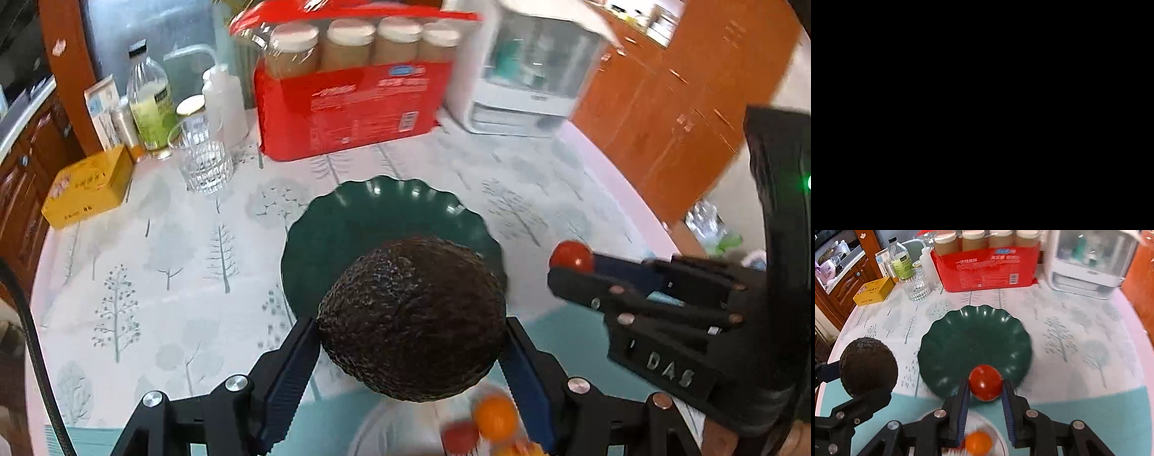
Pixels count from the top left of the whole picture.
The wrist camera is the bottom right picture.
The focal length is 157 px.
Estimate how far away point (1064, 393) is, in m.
0.275
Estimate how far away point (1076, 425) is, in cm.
5.9
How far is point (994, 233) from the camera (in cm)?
30.7
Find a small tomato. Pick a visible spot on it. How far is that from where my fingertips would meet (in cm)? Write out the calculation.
Where the fingertips would meet: pixel (986, 385), depth ≈ 12.9 cm
Small tomato: pixel (985, 383), depth ≈ 11.1 cm
Forward = object depth - fingertip depth = 11.1 - 12.9 = -1.8 cm
Right of the fingertips ≈ 0.0 cm
Down from the fingertips ≈ -0.7 cm
Distance = √(forward² + right² + down²) = √((-1.8)² + 0.0² + (-0.7)²) = 1.9 cm
